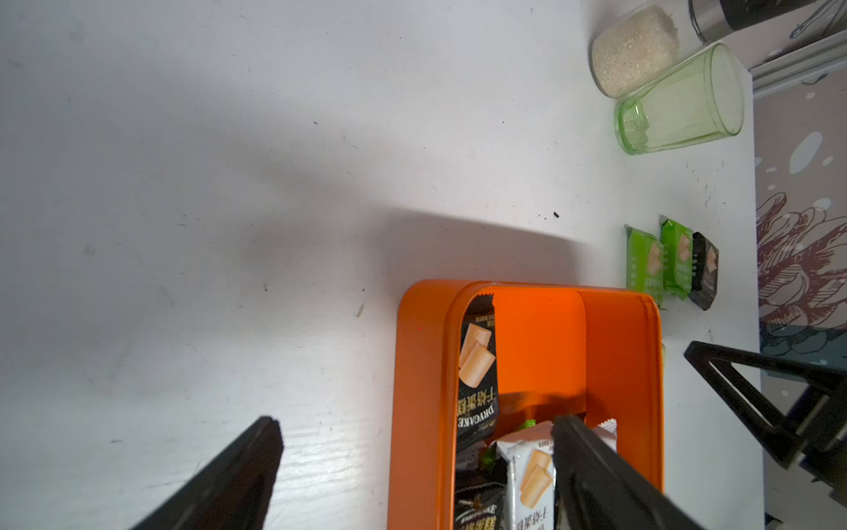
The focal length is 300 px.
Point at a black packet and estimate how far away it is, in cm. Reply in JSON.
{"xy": [704, 280], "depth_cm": 35.6}
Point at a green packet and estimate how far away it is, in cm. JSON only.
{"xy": [677, 236], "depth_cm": 33.3}
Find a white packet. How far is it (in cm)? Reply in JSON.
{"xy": [525, 448], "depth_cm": 18.1}
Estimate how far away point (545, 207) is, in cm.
25.2
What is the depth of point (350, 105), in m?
0.17
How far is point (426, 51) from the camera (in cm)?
20.2
